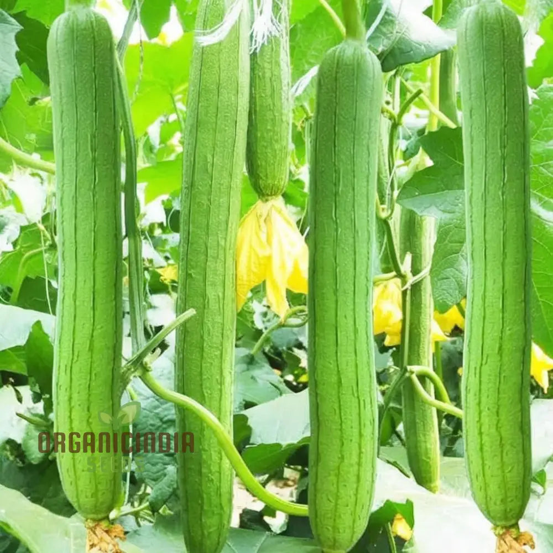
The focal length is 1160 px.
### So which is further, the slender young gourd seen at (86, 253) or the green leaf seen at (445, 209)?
The green leaf

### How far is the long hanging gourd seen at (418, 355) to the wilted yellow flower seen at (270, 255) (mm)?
237 mm

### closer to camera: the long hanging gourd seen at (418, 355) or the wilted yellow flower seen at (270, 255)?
The wilted yellow flower

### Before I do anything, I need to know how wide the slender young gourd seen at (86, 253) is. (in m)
0.042 m

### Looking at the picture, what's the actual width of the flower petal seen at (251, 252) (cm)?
2.7 cm

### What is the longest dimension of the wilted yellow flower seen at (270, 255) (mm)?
92 mm

